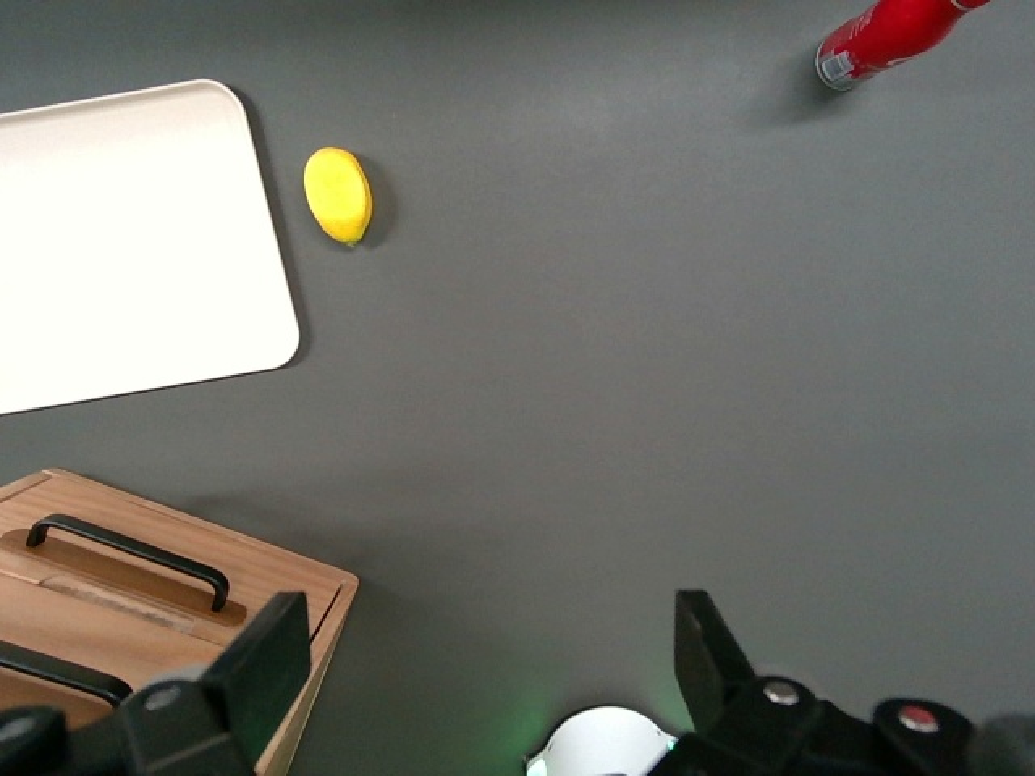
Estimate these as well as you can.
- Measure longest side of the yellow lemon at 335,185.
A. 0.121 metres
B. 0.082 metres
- B
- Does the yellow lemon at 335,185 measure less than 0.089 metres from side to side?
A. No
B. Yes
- B
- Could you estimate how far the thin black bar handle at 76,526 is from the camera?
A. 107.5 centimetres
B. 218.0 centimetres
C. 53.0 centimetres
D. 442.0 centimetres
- C
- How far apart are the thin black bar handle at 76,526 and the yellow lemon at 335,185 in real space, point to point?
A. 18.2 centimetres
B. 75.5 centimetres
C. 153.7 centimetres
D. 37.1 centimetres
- D
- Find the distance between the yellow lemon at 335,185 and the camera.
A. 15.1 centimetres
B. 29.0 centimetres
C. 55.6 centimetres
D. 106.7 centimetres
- C
